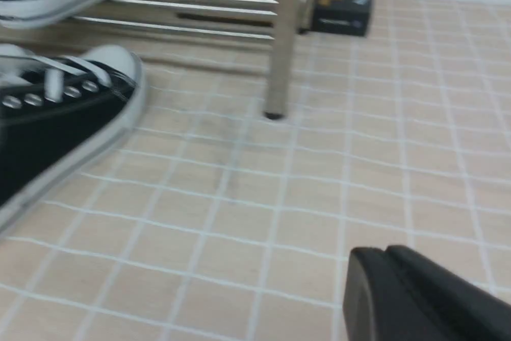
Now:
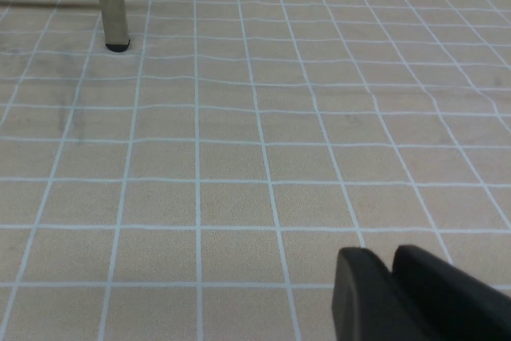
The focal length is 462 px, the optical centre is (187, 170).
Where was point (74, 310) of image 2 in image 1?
out of view
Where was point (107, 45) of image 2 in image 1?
[265, 113]
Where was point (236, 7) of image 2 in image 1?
[394, 86]
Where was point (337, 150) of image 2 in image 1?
[492, 252]
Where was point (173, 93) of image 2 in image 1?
[322, 167]
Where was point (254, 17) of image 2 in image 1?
[413, 97]
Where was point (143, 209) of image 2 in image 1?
[283, 277]
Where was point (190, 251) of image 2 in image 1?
[325, 329]
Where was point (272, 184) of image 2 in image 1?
hidden
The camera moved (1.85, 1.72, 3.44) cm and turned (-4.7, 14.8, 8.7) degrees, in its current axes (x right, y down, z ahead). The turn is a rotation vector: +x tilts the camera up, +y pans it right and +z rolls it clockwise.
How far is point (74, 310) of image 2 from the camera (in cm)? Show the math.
In image 1: out of view, so can't triangulate
Depth by eye ≈ 23.6 cm
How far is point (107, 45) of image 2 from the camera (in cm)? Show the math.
In image 1: (265, 113)
Lens distortion: small
Without the rotation = (265, 113) rotated by (4.7, -14.8, -8.7) degrees = (133, 72)
Shift in y = 72 - 45 = 27 px
Pixels from centre = 72 - 170 = -98 px
Depth = (focal length × move down - pixels from centre × move ahead) / shift = (462 × 1.72 - (-98) × 3.44) / 27 = (794.64 - (-337.12)) / 27 = 1131.76 / 27 = 41.9 cm
